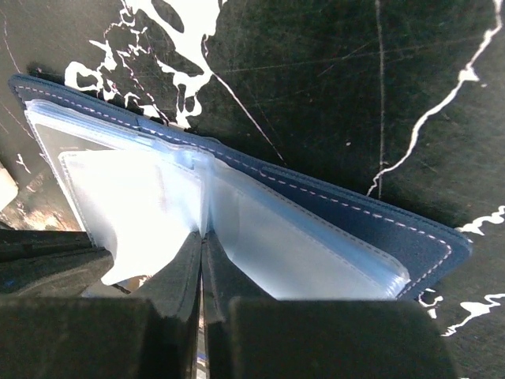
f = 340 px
end effector lateral offset to the card holder at (x=424, y=245): right 0.062 m
measured depth of the card holder at (x=424, y=245): 0.093 m
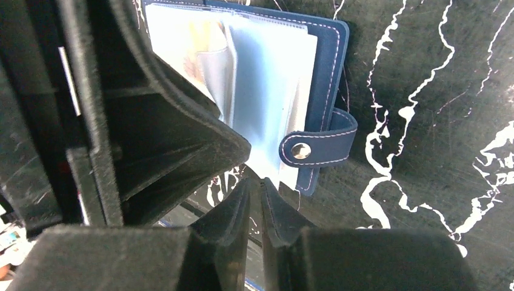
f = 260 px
end effector lateral offset to the card holder at (x=313, y=148): right 0.029 m
measured depth of the card holder at (x=313, y=148): 0.130 m
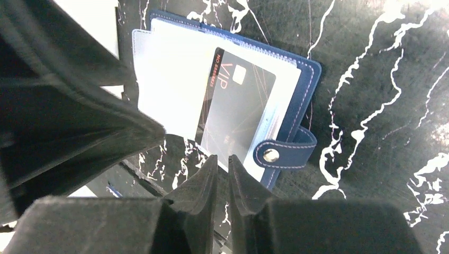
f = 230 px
end effector lateral offset to the card holder at (x=281, y=153): right 0.035 m
measured depth of the card holder at (x=281, y=153): 0.135 m
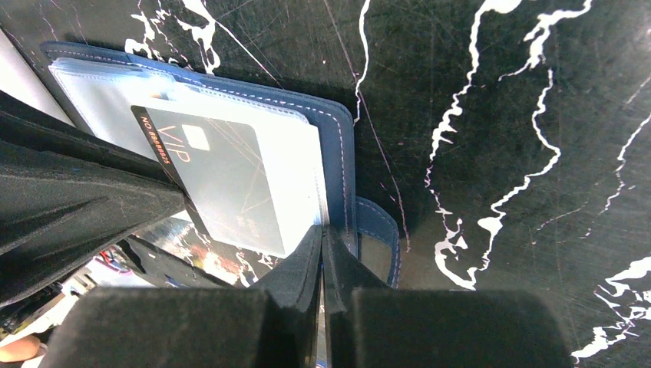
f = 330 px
end effector lateral offset to the thin credit card at (x=206, y=147): left 0.045 m
measured depth of the card holder at (x=355, y=215): 0.132 m
